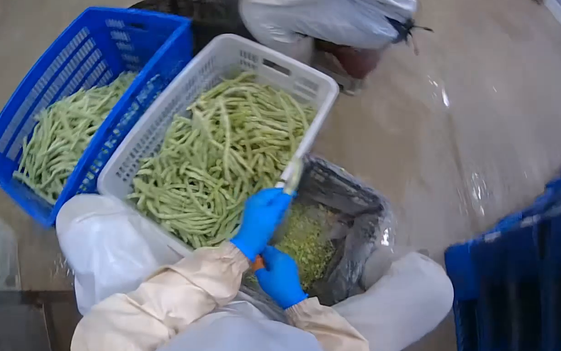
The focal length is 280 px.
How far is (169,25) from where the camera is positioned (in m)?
0.668

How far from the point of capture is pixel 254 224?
1.411 feet

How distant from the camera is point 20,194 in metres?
0.582

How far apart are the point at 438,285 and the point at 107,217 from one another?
2.030ft

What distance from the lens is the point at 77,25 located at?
0.641m

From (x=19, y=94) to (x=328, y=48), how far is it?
101.3 cm

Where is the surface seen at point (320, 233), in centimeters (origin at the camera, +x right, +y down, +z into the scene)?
(12.3, 17.4, 83.2)

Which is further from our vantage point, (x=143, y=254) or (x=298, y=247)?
(x=298, y=247)

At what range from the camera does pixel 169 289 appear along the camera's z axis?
0.328m

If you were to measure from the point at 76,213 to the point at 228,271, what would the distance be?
30.0 cm

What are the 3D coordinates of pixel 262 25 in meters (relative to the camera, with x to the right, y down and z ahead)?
(-0.038, -0.395, 0.664)

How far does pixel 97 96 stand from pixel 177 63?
0.358m

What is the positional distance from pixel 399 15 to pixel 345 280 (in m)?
0.746

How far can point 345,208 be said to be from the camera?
795 mm

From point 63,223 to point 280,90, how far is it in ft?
2.151

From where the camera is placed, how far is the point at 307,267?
77.0cm

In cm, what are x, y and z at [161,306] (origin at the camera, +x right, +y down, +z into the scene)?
(-15.0, 16.7, 30.7)

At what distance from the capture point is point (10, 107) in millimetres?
522

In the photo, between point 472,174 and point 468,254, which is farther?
point 472,174

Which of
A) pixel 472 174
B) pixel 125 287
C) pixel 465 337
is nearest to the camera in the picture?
pixel 125 287

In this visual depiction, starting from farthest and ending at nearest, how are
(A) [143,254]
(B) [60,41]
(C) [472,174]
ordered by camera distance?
1. (C) [472,174]
2. (B) [60,41]
3. (A) [143,254]

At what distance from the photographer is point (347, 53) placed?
0.836 m
